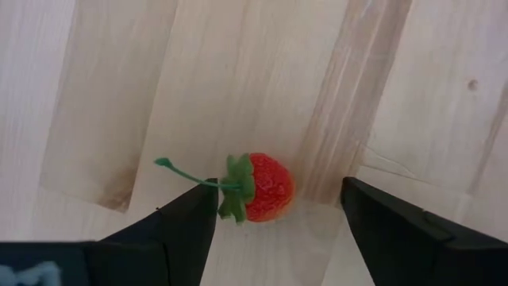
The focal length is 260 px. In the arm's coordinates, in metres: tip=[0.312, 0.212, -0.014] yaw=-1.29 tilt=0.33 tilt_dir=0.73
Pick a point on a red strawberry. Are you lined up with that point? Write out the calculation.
Red strawberry: pixel (266, 188)
Going straight down, the gripper lands at: (280, 189)
Gap right in the image ~ -0.004 m
Gap up in the image ~ 0.003 m
Image right, in the arm's axes = (cos(yaw), sin(yaw)) = (cos(-1.29), sin(-1.29)) = (0.277, -0.961)
Image up, in the arm's axes = (-sin(yaw), cos(yaw)) = (0.961, 0.277)
Move = gap right * image right + gap up * image up = -0.004 * (0.277, -0.961) + 0.003 * (0.961, 0.277) = (0.002, 0.005) m
Target = tip + move = (0.312, 0.212) + (0.002, 0.005) = (0.314, 0.217) m
Distance to move = sqrt(0.002**2 + 0.005**2) = 0.005 m
Lined up (within 0.02 m)? 0.005 < 0.02, so yes
